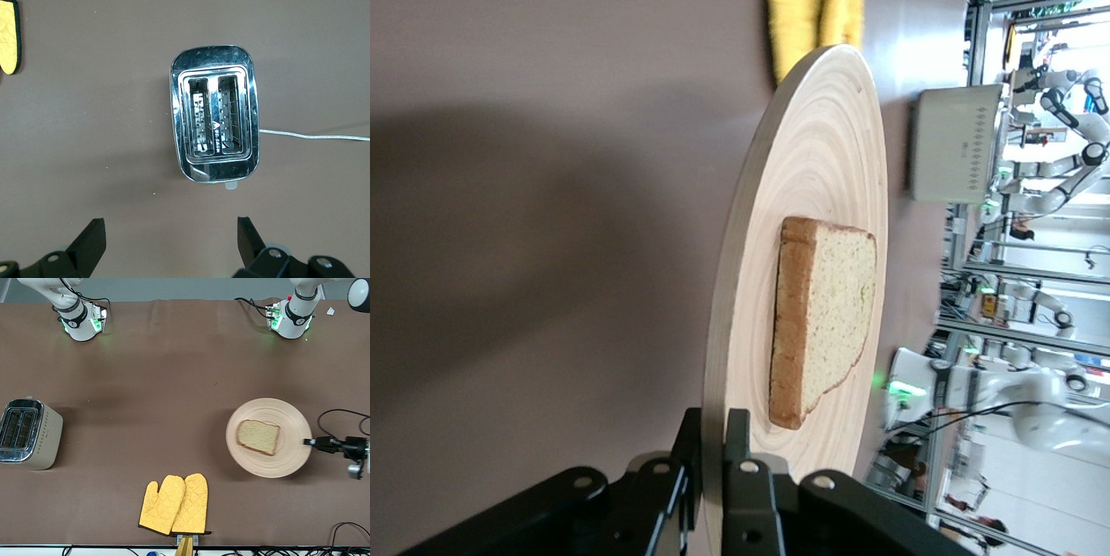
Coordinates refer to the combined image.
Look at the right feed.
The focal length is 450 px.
Find out if the toast seen at x=827, y=314 is farther than 50 centimeters from the camera
True or false?
false
If you measured straight from point x=1025, y=375 to the toast seen at x=827, y=314 with a ruler, what would you get? Answer in cm.
95.2
What's the extra depth of point x=1040, y=377 beyond point x=533, y=66? Answer in cm.
72.1
For this image, is point x=963, y=385 less than 150 centimeters away from the camera? True or false?
true
